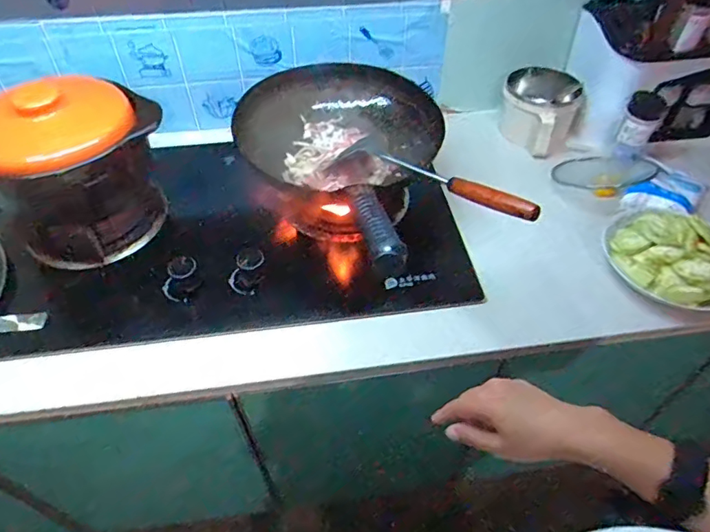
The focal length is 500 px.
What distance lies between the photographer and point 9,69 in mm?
821

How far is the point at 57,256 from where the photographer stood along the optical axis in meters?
0.71

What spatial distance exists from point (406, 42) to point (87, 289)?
66.2 cm

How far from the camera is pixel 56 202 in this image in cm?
70.2

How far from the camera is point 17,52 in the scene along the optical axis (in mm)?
803

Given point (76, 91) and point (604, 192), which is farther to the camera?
point (604, 192)

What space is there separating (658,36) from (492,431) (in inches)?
30.40

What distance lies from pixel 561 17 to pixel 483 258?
1.611ft

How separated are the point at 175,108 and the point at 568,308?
744 millimetres

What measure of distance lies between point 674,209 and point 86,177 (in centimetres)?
86.8

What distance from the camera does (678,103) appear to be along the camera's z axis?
89.5cm

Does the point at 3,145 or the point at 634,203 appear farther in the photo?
the point at 634,203

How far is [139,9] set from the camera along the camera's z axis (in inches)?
31.70

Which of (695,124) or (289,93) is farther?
(695,124)

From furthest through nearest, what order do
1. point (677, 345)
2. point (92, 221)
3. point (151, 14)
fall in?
point (151, 14)
point (92, 221)
point (677, 345)

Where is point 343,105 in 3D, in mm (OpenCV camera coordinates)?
(-19, -272, 841)

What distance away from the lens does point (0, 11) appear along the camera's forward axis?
30.25 inches

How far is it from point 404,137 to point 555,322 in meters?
0.37

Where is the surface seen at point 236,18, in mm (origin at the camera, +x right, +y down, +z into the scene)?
(-194, -406, 812)

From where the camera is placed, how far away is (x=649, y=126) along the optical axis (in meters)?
0.83

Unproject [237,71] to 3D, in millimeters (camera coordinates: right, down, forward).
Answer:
(-206, -344, 876)

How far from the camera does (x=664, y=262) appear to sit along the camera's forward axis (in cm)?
68.4

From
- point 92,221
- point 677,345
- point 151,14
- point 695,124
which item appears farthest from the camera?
point 695,124
